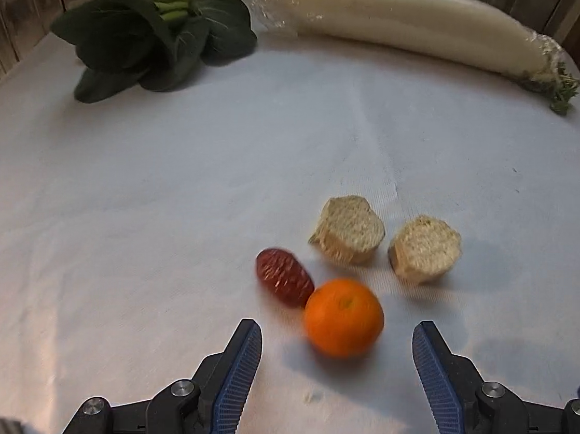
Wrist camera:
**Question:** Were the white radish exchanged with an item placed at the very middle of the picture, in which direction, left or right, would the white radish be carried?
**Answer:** left

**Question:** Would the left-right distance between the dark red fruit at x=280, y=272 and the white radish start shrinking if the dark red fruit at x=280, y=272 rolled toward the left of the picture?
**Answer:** no

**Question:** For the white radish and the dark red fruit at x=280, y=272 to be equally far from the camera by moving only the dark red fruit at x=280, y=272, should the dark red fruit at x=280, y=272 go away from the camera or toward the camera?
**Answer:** away from the camera

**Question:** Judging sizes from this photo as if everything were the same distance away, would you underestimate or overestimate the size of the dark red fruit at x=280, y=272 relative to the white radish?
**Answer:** overestimate

